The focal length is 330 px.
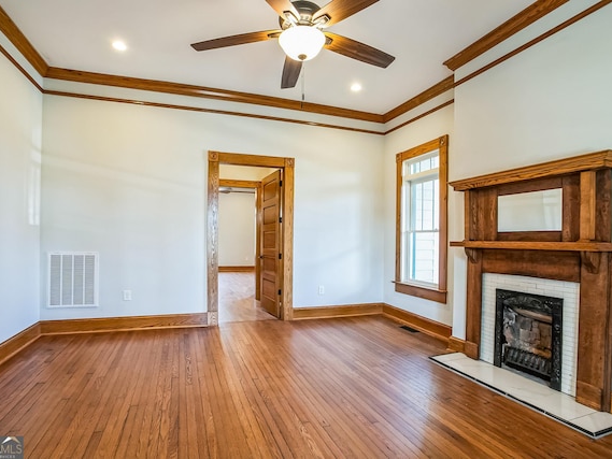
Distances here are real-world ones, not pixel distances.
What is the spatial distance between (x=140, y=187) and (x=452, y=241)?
154 inches

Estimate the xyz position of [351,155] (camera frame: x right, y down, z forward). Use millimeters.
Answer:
(717, -1185, 5291)

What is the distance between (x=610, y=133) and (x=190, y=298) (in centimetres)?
455

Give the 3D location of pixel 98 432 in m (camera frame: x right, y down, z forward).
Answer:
(-1.30, 1.27, 2.03)

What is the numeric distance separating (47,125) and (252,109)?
2.52 meters

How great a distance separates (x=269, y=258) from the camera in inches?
213

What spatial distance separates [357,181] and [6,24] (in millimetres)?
4419

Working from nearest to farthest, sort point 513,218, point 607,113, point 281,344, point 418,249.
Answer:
1. point 607,113
2. point 513,218
3. point 281,344
4. point 418,249

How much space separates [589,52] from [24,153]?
5.31 m

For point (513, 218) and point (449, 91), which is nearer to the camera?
point (513, 218)

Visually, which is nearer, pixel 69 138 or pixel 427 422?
pixel 427 422

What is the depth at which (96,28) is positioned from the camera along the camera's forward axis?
3.11 metres

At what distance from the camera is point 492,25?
311cm

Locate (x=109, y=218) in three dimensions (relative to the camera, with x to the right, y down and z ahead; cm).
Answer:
(-250, -14, 413)

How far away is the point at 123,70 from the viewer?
3911 mm

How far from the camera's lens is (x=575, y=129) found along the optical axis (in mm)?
2638

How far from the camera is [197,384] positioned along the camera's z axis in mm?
2732

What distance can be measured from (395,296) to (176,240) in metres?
3.32

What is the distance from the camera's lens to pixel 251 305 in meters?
5.92

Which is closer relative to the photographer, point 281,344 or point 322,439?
point 322,439

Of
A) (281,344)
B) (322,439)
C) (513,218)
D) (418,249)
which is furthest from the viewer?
(418,249)

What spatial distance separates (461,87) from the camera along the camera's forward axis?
12.0 ft

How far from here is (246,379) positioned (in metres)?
2.84
